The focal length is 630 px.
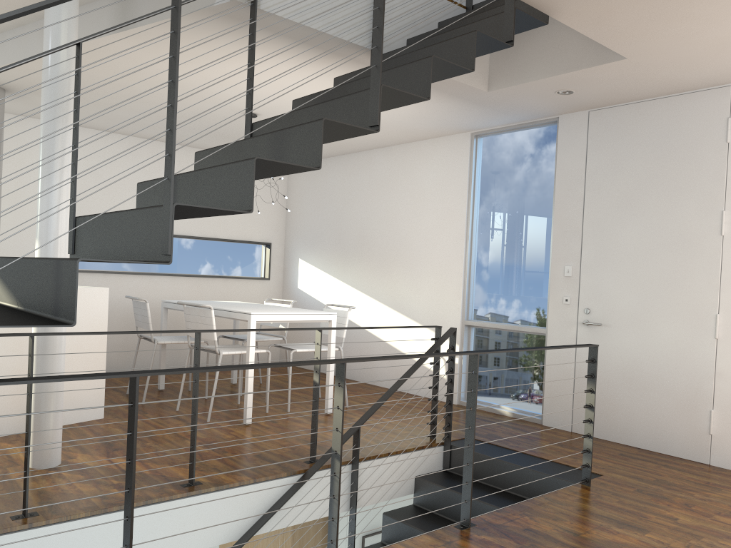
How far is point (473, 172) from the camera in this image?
508 cm

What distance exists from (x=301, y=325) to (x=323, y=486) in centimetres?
356

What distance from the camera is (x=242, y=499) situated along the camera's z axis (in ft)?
9.76

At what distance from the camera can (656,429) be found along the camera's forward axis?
389 cm

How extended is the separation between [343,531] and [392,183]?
2.99 meters

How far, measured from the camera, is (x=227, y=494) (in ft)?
9.59

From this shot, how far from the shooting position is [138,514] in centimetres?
265

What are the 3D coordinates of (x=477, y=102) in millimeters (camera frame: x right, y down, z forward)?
(749, -1263, 4245)

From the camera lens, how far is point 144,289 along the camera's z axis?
6.03m

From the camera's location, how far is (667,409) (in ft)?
12.6

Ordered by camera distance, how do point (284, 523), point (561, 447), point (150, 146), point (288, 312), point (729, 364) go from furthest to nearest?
point (150, 146), point (288, 312), point (561, 447), point (729, 364), point (284, 523)

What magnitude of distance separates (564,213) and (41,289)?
352 cm

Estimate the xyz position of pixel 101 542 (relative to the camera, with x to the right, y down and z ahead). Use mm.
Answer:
(-1066, 1019, 2556)

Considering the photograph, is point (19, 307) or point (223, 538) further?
point (223, 538)

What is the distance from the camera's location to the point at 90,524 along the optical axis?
2522 mm

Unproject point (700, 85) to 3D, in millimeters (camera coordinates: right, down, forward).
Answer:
(1957, -1195, 3694)

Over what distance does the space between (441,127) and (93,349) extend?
3010 millimetres

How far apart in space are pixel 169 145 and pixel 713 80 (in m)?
3.22

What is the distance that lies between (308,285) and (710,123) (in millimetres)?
4069

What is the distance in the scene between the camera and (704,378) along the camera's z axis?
369 cm

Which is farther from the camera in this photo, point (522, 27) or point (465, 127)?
point (465, 127)

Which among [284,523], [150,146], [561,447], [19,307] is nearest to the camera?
[19,307]
